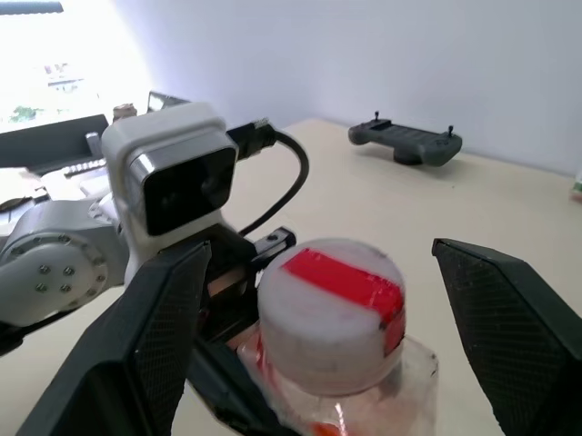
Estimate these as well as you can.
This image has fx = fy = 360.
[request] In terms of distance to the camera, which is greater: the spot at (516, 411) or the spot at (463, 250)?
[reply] The spot at (463, 250)
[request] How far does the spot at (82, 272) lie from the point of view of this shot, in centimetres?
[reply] Around 21.7 centimetres
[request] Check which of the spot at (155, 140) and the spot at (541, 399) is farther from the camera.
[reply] The spot at (155, 140)
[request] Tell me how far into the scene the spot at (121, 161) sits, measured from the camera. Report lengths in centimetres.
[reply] Around 13.4 centimetres
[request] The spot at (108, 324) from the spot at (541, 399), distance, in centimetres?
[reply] Around 7.7 centimetres
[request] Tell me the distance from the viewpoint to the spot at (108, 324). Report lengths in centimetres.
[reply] Around 6.3 centimetres
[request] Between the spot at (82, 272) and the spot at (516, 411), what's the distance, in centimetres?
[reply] Around 22.5 centimetres
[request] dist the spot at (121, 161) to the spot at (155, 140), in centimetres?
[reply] Around 1.5 centimetres
